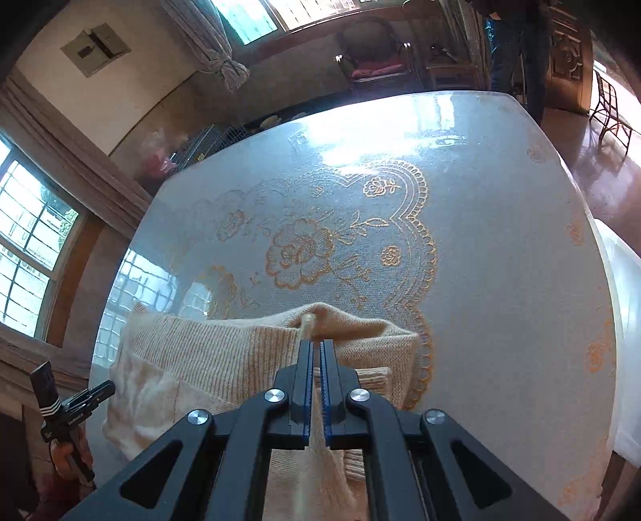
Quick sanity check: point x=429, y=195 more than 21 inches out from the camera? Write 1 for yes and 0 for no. 0
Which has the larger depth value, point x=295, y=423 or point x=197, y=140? point x=197, y=140
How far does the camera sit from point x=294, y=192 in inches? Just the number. 14.0
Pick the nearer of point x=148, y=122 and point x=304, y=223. point x=304, y=223
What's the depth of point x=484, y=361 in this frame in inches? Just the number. 6.7
